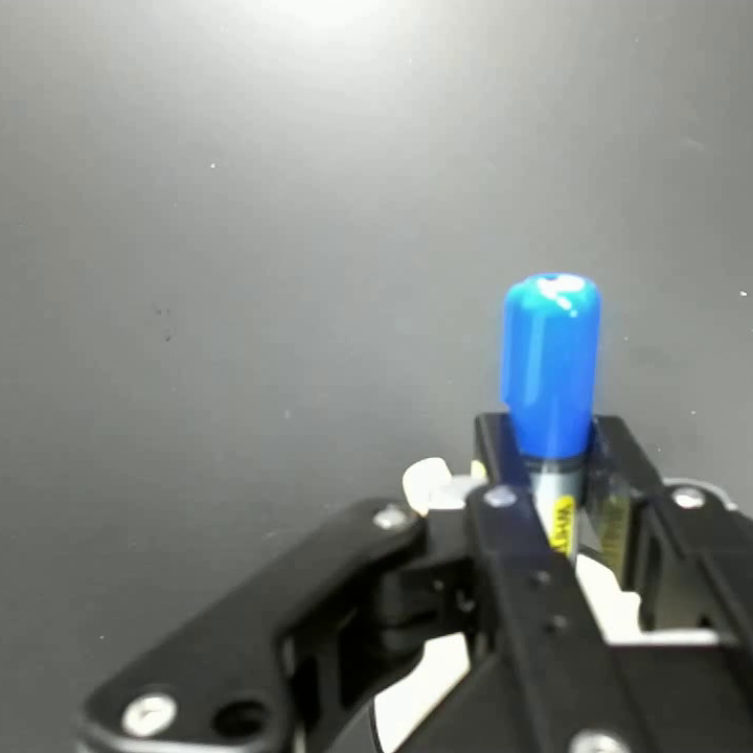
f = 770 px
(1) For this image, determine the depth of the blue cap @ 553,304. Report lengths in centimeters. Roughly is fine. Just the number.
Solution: 16
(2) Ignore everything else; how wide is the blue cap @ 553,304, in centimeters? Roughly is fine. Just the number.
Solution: 2
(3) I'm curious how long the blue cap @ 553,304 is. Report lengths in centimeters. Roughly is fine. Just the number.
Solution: 4
